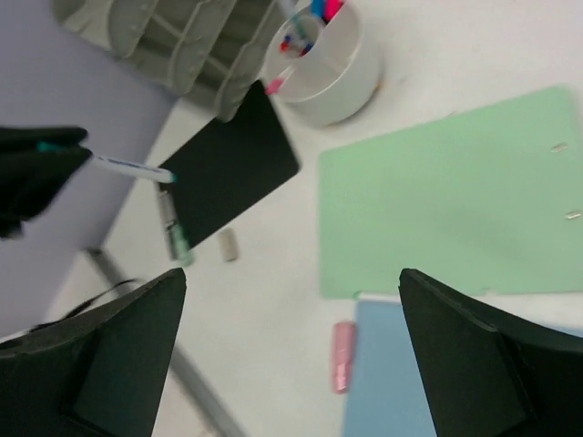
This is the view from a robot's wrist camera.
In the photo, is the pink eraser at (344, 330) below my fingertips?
Yes.
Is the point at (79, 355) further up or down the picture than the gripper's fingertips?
In the picture, the point at (79, 355) appears further down.
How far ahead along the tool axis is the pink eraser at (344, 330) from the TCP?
0.115 metres more.
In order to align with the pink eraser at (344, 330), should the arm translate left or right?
Right!
